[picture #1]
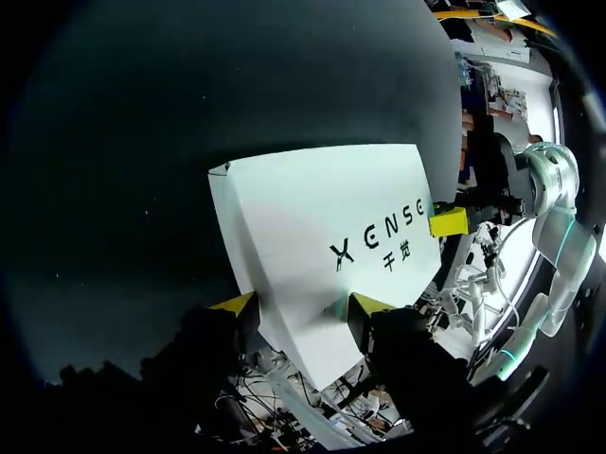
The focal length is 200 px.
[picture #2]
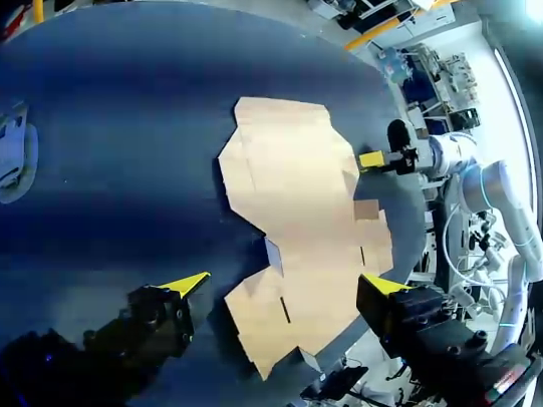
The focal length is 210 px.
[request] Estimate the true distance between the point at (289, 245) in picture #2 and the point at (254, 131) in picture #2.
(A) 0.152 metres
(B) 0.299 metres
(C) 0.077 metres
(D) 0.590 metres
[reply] (A)
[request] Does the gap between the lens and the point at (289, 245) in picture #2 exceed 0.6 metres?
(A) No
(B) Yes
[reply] (A)
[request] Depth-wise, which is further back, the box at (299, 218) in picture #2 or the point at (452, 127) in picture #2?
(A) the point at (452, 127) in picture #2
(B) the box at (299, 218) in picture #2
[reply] (A)
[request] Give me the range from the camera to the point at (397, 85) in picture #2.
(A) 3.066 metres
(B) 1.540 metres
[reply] (A)
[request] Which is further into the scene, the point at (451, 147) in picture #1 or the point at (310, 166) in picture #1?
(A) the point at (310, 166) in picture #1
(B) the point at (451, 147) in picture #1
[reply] (B)
